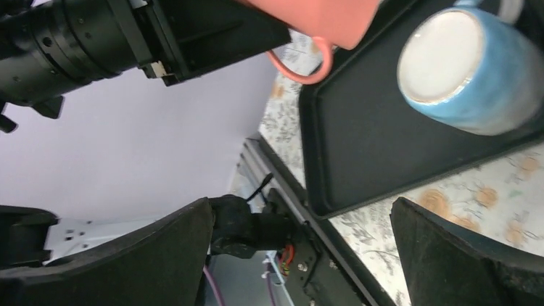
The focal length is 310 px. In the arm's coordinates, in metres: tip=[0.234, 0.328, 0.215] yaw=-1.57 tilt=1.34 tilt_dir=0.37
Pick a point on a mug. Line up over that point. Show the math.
Mug: at (328, 12)
Spot straight below the gripper: (514, 220)
Offset right in the image ~ -0.010 m
Offset up in the image ~ 0.129 m
Image right, in the arm's axes = (cos(yaw), sin(yaw)) = (cos(-1.57), sin(-1.57)) = (0.001, -1.000)
Image up, in the arm's axes = (-sin(yaw), cos(yaw)) = (1.000, 0.001)
Move = offset right * image right + offset up * image up = -0.010 * (0.001, -1.000) + 0.129 * (1.000, 0.001) = (0.129, 0.010) m
Goal = tip + move = (0.234, 0.328) + (0.129, 0.010) = (0.363, 0.338) m
Length of the move = sqrt(0.129**2 + 0.010**2) = 0.129 m
Lined up to begin with (within 0.02 m)? 0.129 >= 0.02, so no
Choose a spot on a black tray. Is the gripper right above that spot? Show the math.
Black tray: at (378, 150)
Spot straight below the gripper: (514, 220)
Offset right in the image ~ -0.144 m
Offset up in the image ~ 0.099 m
Image right, in the arm's axes = (cos(yaw), sin(yaw)) = (cos(-1.57), sin(-1.57)) = (0.001, -1.000)
Image up, in the arm's axes = (-sin(yaw), cos(yaw)) = (1.000, 0.001)
Move = offset right * image right + offset up * image up = -0.144 * (0.001, -1.000) + 0.099 * (1.000, 0.001) = (0.099, 0.144) m
Goal = tip + move = (0.234, 0.328) + (0.099, 0.144) = (0.333, 0.472) m
Length of the move = sqrt(0.099**2 + 0.144**2) = 0.175 m
Lined up (within 0.02 m)? 0.175 >= 0.02, so no
